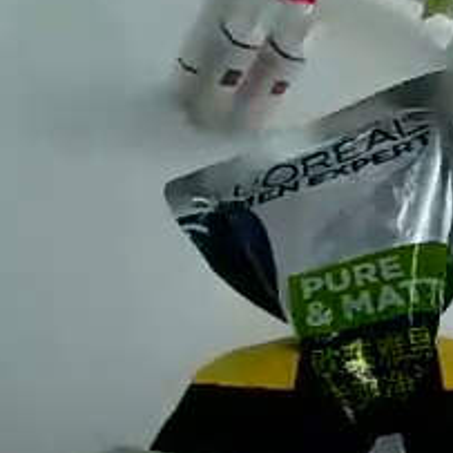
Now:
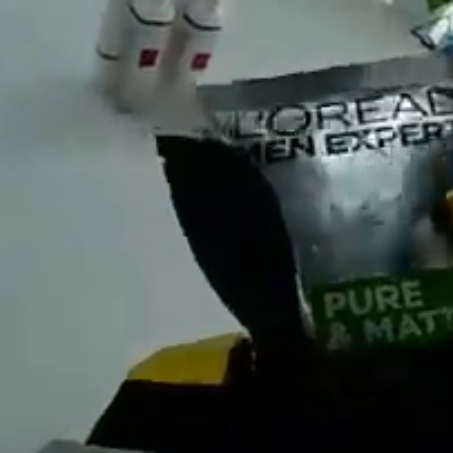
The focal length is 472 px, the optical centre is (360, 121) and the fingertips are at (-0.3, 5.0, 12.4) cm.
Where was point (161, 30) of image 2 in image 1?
[248, 53]
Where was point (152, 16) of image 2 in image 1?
[242, 39]
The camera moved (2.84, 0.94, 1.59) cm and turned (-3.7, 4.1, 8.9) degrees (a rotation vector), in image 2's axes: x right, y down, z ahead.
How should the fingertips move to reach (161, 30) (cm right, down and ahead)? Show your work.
Same point in image 1: (248, 53)
Lens distortion: too large to triangulate
Depth ~ 31.5 cm
Right of the camera ~ -14.4 cm
Down from the camera ~ -6.6 cm
From the fingertips = (right, down, depth) - fingertips = (-14.4, -6.6, 31.5) - (-0.3, 5.0, 12.4) = (-14.1, -11.6, 19.1) cm
If I closed now, would that point be between the fingertips? no
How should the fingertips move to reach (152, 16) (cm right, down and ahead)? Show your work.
Same point in image 1: (242, 39)
Lens distortion: too large to triangulate
Depth ~ 30.9 cm
Right of the camera ~ -14.9 cm
Down from the camera ~ -7.5 cm
From the fingertips = (right, down, depth) - fingertips = (-14.9, -7.5, 30.9) - (-0.3, 5.0, 12.4) = (-14.6, -12.5, 18.5) cm
If I closed now, would that point be between the fingertips? no
